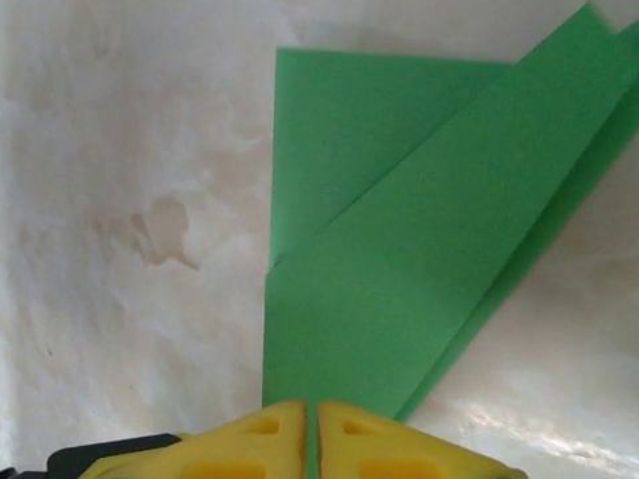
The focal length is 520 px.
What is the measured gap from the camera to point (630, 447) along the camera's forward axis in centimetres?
10.0

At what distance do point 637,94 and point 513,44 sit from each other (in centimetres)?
2.4

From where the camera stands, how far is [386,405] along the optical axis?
13.4cm

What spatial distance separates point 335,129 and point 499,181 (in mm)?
45

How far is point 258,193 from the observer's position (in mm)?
158

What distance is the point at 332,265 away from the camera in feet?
0.449

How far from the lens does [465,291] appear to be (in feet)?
0.376

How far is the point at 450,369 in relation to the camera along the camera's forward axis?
0.124 m

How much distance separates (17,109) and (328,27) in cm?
21.7

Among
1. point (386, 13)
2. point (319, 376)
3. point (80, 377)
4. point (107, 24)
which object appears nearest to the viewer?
point (386, 13)

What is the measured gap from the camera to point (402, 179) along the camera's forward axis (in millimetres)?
119

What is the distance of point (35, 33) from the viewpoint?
243 millimetres

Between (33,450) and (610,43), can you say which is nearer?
(610,43)

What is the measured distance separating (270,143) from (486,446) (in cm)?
9.7

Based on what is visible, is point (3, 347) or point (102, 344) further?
point (3, 347)

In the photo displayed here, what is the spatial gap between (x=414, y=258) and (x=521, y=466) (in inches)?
2.02

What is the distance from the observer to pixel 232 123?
0.160 m

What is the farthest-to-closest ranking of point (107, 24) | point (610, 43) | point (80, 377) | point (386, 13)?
1. point (80, 377)
2. point (107, 24)
3. point (386, 13)
4. point (610, 43)

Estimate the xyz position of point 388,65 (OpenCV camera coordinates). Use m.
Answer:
(0.016, -0.040, 0.119)

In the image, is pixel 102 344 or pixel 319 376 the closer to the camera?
pixel 319 376

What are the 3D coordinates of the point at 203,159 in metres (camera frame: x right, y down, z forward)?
(-0.039, -0.027, 0.173)

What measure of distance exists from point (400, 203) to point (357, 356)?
43 millimetres

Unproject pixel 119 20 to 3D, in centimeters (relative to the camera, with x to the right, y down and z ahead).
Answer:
(-7.6, -8.3, 19.3)
